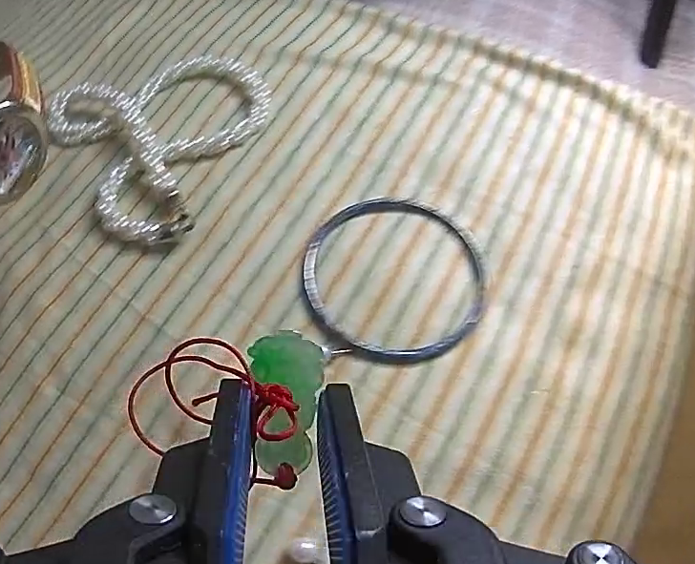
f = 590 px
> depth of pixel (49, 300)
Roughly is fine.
217 mm
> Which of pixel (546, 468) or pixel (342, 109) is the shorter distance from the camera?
pixel (546, 468)
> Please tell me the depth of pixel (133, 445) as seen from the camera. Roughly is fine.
193 mm
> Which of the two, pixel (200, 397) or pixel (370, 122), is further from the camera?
pixel (370, 122)
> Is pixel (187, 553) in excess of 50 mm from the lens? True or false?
true
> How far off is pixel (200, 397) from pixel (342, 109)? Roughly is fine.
146 mm
